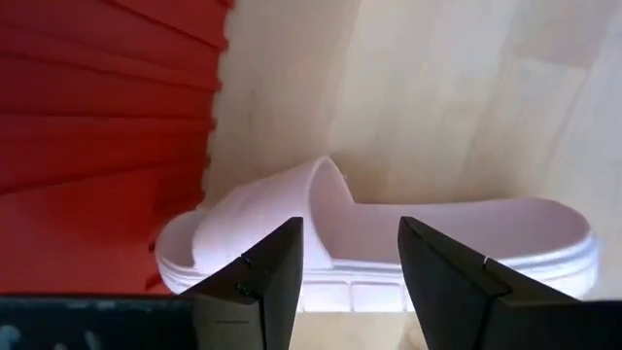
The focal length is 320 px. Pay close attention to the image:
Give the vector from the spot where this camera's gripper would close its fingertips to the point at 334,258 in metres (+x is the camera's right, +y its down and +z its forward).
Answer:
(0.000, 0.018, 0.038)

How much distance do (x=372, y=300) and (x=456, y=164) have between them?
0.365ft

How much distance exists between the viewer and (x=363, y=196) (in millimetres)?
230

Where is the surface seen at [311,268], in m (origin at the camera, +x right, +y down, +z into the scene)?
(-0.001, 0.043, 0.148)

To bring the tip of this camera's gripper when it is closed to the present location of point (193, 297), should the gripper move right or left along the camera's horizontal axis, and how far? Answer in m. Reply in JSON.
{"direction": "left", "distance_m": 0.024}

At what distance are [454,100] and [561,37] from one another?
0.065 meters

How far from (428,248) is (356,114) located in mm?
156

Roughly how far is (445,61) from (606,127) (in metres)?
0.099

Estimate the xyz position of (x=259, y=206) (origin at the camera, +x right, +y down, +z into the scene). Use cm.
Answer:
(-2.7, 1.5, 16.1)

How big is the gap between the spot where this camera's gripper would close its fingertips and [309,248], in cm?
4.0

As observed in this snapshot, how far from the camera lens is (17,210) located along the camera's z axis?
13.1 centimetres

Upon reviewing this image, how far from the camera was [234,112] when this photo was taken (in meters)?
0.253

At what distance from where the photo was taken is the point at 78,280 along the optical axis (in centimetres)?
17.1

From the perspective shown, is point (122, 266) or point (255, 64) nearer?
point (122, 266)

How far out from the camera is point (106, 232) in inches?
7.13

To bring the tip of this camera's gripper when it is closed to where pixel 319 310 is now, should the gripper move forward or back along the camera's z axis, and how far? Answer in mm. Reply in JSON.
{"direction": "forward", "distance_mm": 46}

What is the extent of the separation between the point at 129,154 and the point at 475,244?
0.194m

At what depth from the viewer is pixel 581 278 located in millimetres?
136

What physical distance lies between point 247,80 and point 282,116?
0.041 m

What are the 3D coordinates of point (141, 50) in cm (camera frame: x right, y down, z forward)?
(-9.4, -7.0, 17.0)

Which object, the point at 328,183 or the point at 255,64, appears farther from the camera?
the point at 255,64

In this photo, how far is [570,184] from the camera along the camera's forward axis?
0.189 metres

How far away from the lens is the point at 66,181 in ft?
0.490

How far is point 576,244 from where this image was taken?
137mm

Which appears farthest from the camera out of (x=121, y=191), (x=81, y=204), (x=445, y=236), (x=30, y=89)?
(x=121, y=191)

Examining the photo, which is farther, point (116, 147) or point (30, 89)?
point (116, 147)

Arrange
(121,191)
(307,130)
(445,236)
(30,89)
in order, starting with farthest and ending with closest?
(307,130) > (121,191) > (30,89) > (445,236)
